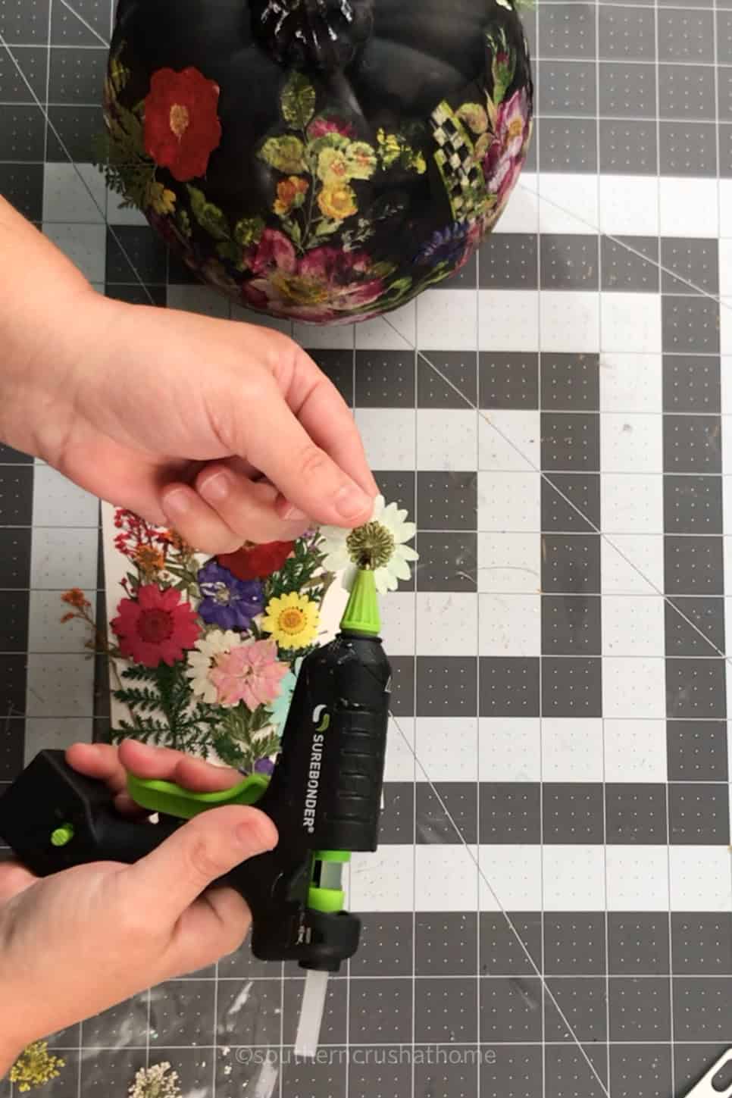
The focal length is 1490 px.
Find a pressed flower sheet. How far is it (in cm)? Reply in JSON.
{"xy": [212, 638], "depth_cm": 64.6}
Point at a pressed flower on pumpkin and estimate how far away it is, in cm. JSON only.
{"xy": [308, 279], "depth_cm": 56.5}
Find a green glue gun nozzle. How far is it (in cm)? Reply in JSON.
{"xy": [362, 606], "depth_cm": 52.1}
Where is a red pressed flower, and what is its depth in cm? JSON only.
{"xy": [181, 122], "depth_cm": 54.0}
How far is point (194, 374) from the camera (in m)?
0.507
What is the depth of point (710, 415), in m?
0.678
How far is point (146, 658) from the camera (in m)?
0.646
